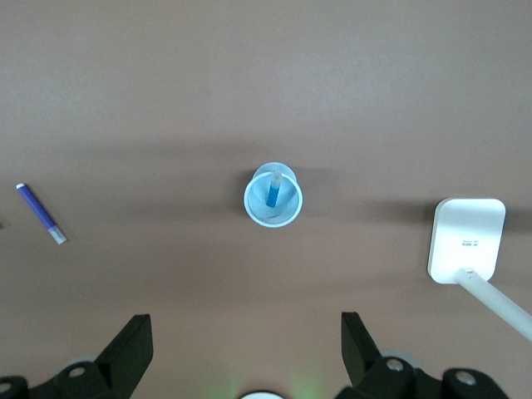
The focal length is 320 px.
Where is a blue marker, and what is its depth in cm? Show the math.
Location: (22, 189)
Edge pixels: (19, 183), (63, 242)
Span in pixels = √((63 − 19)² + (242 − 183)²) = 74 px
Actual span ≈ 13.3 cm
Depth = focal length × actual span / span in pixels = 320 × 13.3 / 74 = 57.5 cm
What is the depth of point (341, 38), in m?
0.516
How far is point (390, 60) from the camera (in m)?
0.522
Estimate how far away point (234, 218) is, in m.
0.609
